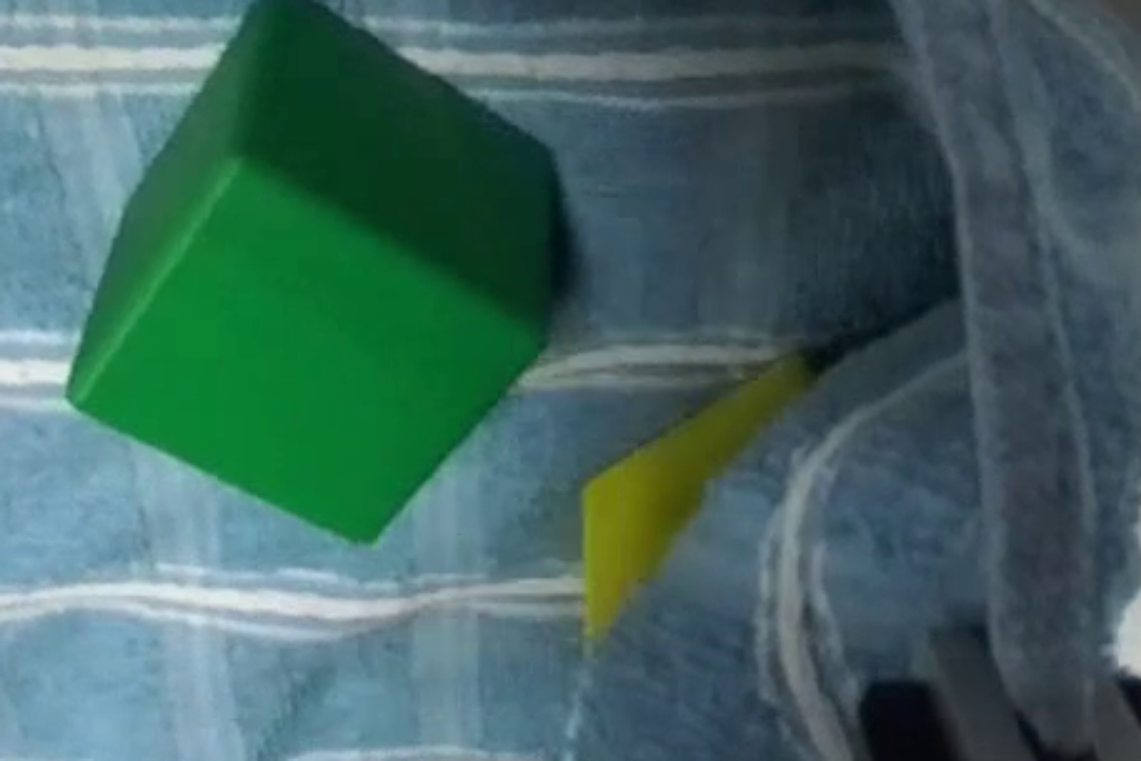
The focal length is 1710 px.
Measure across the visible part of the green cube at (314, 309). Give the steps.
Physical span ≈ 6.8 cm
Edge pixels: (212, 476), (451, 85)
Span in the image = √((451 − 212)² + (476 − 85)²) = 458 px
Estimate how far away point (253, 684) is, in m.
0.349
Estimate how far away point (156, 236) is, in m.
0.232
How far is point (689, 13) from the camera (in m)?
0.252
